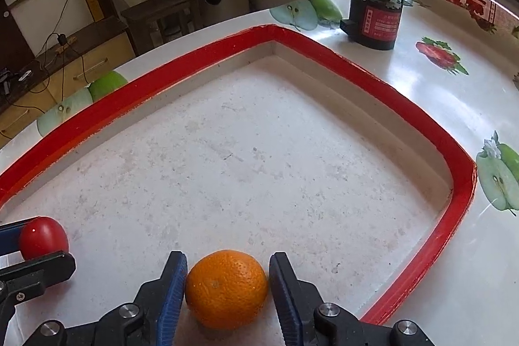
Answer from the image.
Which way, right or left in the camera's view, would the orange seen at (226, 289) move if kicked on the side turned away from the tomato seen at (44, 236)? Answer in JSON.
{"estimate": "left"}

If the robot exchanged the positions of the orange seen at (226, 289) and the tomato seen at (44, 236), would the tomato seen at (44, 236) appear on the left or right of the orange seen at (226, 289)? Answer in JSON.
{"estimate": "right"}

